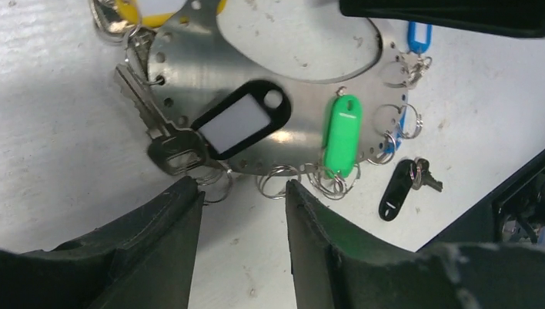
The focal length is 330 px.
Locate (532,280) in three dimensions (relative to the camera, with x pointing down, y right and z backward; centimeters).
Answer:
(1.2, 2.4, -3.3)

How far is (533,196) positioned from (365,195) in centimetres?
27.9

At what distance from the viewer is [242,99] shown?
15.6cm

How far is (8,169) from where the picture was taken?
0.368 ft

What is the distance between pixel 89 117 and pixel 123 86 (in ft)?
0.059

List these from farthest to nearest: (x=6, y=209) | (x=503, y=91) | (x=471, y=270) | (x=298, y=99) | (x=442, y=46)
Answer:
(x=503, y=91) > (x=442, y=46) > (x=298, y=99) > (x=6, y=209) > (x=471, y=270)

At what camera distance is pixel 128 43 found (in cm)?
12.8

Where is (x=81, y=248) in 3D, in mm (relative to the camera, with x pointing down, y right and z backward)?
(20, -40, -67)

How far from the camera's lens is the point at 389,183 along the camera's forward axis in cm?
24.7

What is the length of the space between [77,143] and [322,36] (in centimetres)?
13.5

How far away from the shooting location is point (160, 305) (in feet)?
0.287

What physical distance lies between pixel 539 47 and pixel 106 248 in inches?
17.56

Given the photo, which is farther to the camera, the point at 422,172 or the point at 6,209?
the point at 422,172

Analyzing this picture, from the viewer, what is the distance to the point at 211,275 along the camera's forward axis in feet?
0.562

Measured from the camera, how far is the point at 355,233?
0.088 metres

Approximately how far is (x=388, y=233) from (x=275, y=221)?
0.364ft

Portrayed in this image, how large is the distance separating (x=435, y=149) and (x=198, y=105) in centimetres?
20.9

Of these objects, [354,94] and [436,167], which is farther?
[436,167]

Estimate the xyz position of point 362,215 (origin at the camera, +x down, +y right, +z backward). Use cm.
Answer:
(4.2, 6.2, -23.6)

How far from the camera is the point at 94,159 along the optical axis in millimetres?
128

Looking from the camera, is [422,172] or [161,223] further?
[422,172]

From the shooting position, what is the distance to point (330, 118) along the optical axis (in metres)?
0.190

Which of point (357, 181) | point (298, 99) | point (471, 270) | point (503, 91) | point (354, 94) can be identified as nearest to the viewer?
point (471, 270)
